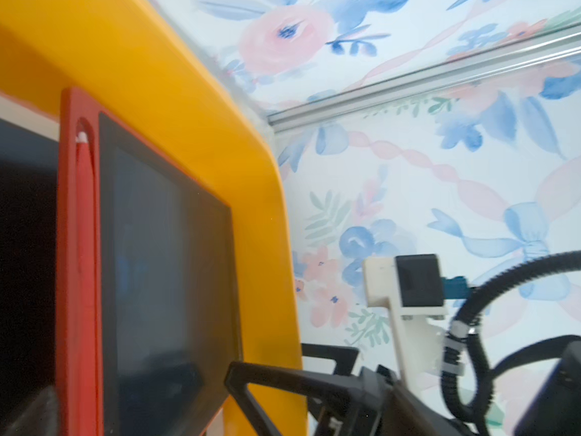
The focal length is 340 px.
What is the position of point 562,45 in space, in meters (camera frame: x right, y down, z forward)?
(0.398, -0.246, 0.600)

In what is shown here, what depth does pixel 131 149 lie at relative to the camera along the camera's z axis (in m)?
0.156

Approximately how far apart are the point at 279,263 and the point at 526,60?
1.846 feet

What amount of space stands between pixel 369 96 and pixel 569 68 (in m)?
0.289

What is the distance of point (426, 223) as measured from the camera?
0.659 meters

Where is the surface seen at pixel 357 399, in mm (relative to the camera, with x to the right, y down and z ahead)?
(32, 88, 189)

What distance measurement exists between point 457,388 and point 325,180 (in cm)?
49.5

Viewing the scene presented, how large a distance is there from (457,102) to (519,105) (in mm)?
86

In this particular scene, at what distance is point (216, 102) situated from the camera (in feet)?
0.709

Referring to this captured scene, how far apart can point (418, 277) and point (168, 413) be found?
166mm

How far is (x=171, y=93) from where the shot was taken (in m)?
0.195

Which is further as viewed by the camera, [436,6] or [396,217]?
[396,217]

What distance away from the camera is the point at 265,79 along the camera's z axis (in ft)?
1.687

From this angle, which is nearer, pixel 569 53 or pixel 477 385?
pixel 477 385

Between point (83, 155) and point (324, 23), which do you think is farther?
point (324, 23)

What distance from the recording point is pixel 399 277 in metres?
0.235

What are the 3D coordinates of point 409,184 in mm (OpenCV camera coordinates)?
(205, -58, 666)

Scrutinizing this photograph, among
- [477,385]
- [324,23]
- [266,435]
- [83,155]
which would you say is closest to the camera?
[83,155]

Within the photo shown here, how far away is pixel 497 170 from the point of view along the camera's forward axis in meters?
0.640

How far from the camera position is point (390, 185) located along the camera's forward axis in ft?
2.205

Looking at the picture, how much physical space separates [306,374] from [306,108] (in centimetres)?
54.1

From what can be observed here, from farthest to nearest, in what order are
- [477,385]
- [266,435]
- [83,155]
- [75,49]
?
[477,385]
[266,435]
[75,49]
[83,155]

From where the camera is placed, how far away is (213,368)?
0.220 m
